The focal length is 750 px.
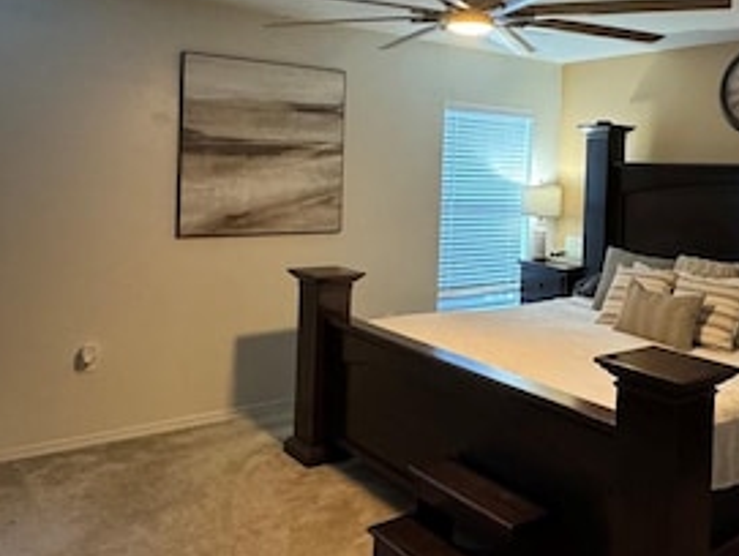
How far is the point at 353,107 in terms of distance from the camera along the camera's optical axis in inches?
185

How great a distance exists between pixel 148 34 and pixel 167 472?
2223mm

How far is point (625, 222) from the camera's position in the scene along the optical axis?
16.1 feet

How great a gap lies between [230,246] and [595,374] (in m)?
2.29

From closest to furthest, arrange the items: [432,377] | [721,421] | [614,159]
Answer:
1. [721,421]
2. [432,377]
3. [614,159]

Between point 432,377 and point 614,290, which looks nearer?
point 432,377

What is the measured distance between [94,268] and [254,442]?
1238 millimetres

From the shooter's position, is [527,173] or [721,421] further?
[527,173]

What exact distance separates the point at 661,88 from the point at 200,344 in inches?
134

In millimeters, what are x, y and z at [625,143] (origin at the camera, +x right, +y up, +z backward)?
(1800, 956, -5022)

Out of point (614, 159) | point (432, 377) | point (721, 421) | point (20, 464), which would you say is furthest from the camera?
point (614, 159)

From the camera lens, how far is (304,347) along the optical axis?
12.9 feet

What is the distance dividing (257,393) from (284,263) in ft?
2.57

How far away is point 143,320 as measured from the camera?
13.9 feet

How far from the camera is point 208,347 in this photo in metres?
4.44

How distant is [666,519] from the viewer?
214 cm

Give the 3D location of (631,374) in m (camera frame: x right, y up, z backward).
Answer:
(0.76, -0.27, -2.15)

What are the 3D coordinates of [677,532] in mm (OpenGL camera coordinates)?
(872, -697, -2154)

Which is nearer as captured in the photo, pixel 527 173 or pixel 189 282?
pixel 189 282

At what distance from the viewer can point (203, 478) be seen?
376 centimetres

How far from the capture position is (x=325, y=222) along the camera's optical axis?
4727mm

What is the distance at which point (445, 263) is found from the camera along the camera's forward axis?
17.7ft

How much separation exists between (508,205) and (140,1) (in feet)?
9.94
